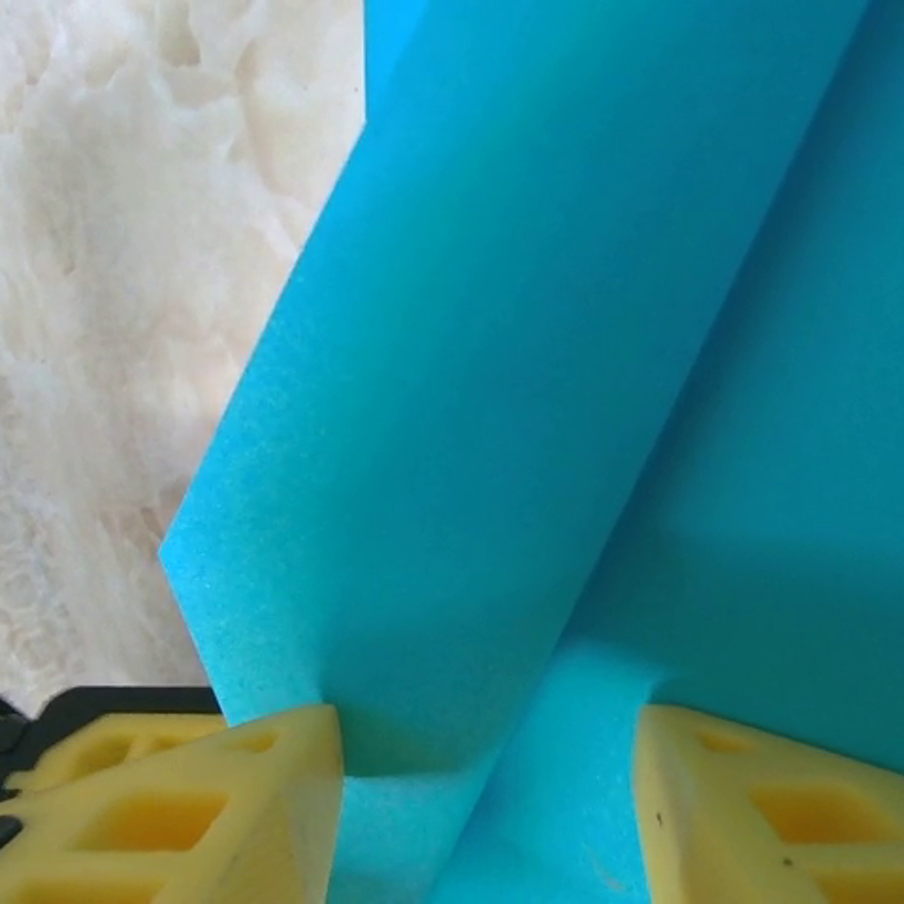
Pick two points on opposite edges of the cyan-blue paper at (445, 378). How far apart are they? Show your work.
True span ≈ 3.9 cm
Edges: (283, 299), (638, 472)
Span in pixels = √((638 - 283)² + (472 - 299)²) = 395 px
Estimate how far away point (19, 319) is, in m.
0.229
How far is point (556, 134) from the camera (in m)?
0.060
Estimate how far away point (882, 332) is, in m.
0.062
